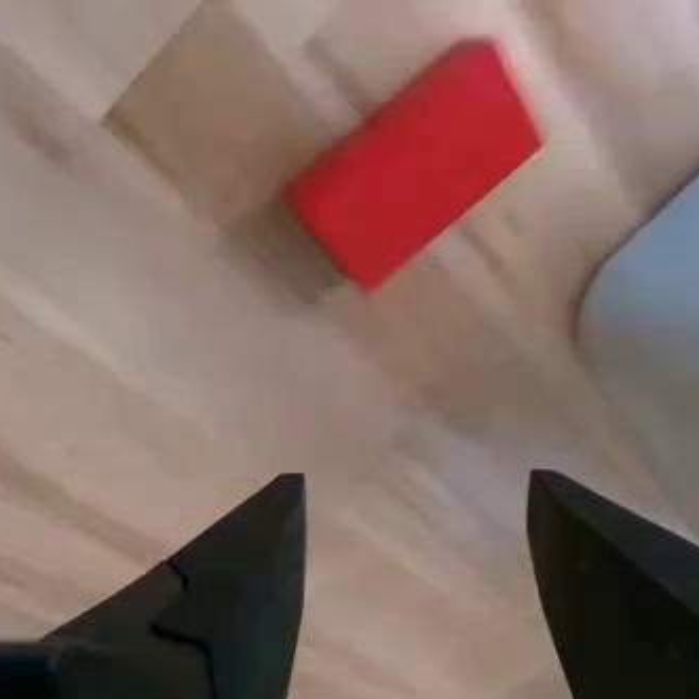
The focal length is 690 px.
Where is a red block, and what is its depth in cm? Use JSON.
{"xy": [410, 157], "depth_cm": 16.1}
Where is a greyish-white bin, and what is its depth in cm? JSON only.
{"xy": [687, 317], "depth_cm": 17.4}
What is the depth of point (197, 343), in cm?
17.8
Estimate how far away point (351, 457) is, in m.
0.21
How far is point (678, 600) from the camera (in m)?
0.07
